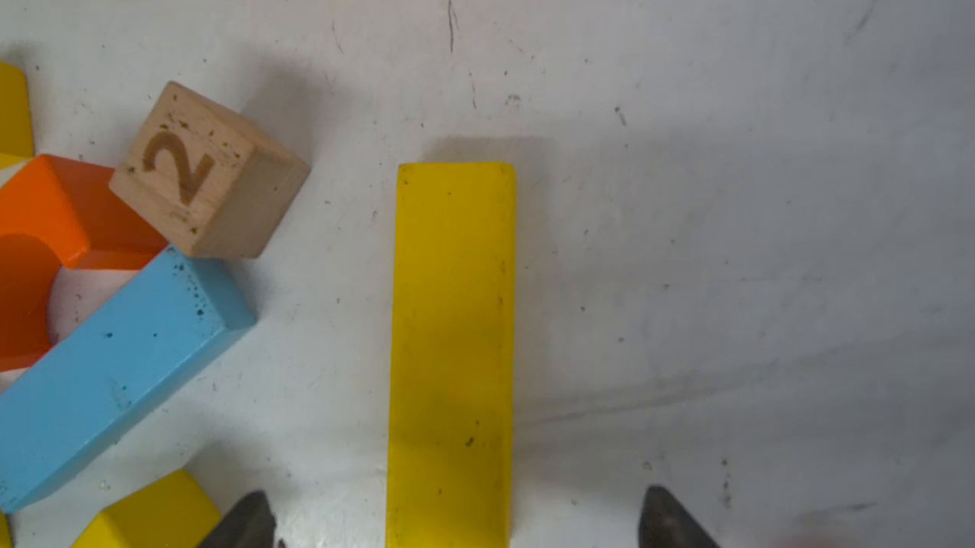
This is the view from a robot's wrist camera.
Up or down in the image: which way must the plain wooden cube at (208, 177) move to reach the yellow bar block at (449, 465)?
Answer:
Down
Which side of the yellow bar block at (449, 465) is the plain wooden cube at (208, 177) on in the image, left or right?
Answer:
Left
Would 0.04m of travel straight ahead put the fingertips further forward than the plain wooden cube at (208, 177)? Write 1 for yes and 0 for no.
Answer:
0
